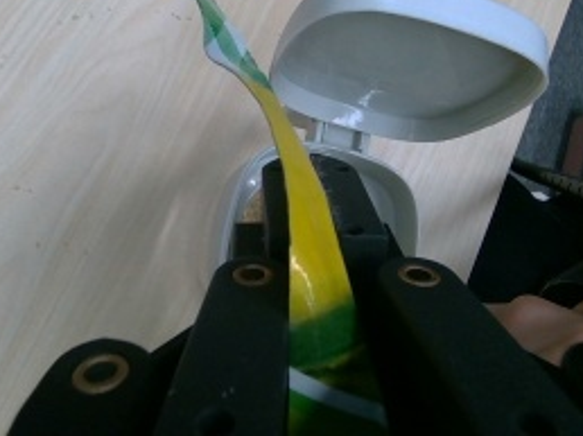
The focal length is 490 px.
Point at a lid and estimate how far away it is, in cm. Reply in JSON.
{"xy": [410, 62], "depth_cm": 14.9}
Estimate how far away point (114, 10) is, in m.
0.286
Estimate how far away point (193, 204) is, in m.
0.275
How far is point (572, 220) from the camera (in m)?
0.484
